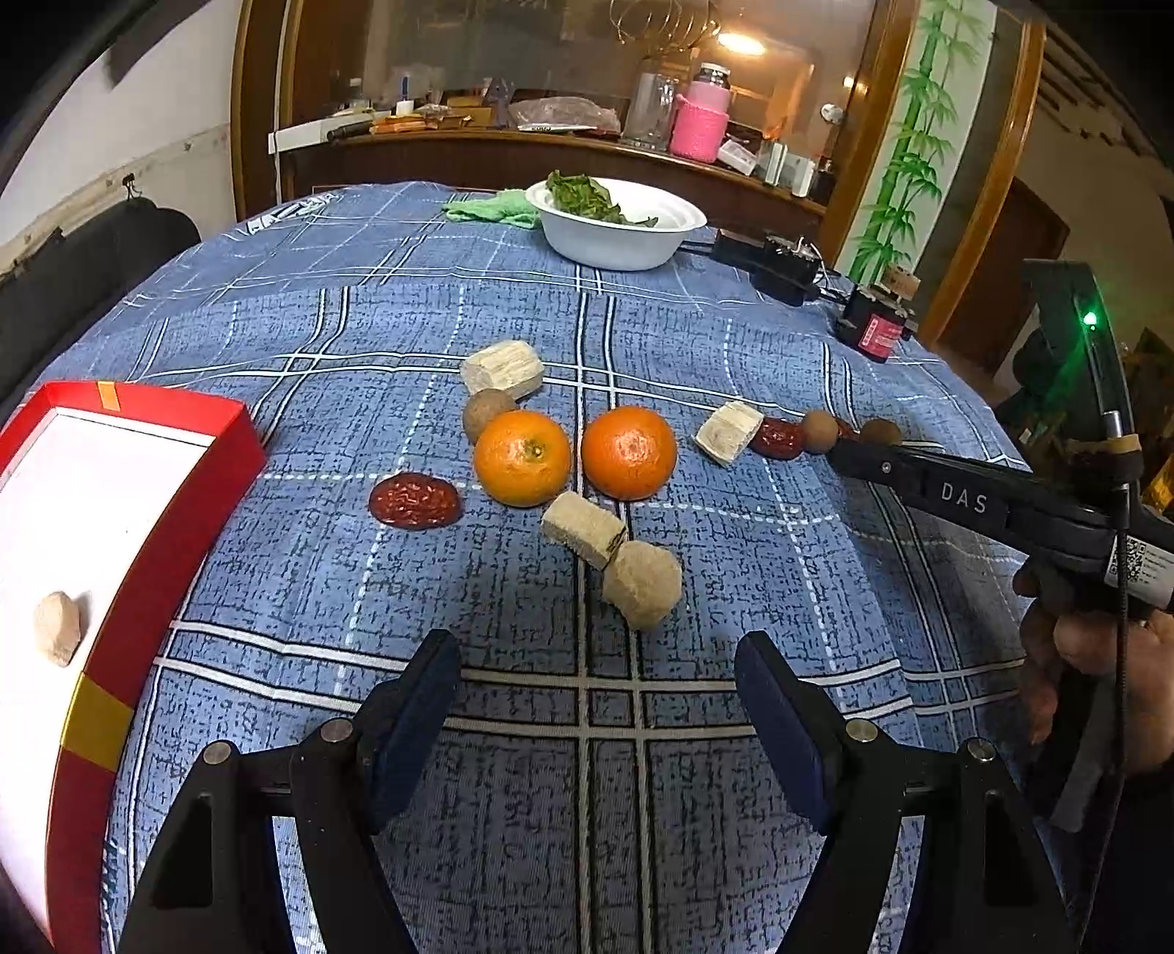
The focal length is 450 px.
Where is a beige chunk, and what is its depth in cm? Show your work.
Position in the image: (642, 581)
Edge pixels: (616, 554), (671, 609)
Size in pixels = √((671 − 616)² + (609 − 554)²) = 78 px
Actual size ≈ 2.3 cm
Depth = focal length × actual size ÷ size in pixels = 450 × 2.3 ÷ 78 = 13.3 cm
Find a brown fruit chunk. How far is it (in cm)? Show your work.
Position in the image: (491, 402)
Edge pixels: (464, 428), (506, 392)
Size in pixels = √((506 − 464)² + (428 − 392)²) = 55 px
Actual size ≈ 2.1 cm
Depth = focal length × actual size ÷ size in pixels = 450 × 2.1 ÷ 55 = 17.2 cm
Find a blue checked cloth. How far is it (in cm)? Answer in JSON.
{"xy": [601, 800], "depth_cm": 10.2}
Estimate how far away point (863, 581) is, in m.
0.157
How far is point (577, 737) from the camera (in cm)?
11.2
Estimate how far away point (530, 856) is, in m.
0.089
